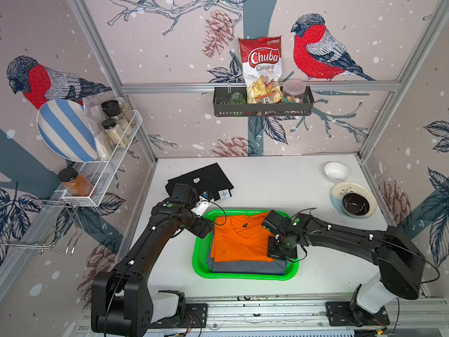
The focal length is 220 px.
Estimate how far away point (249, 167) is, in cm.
119.2
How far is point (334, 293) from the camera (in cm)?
80.7
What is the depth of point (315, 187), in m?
1.108
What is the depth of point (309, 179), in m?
1.127
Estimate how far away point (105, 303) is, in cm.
40.6
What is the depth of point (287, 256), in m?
0.713
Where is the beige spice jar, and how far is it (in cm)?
(117, 136), 78.4 cm
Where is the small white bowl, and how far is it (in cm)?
(334, 171), 112.7 cm
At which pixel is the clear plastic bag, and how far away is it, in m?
(94, 115), 0.717 m
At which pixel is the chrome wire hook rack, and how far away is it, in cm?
(63, 233), 69.0 cm
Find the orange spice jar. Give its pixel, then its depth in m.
(75, 184), 0.619 m
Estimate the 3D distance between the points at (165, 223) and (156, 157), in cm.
81.4
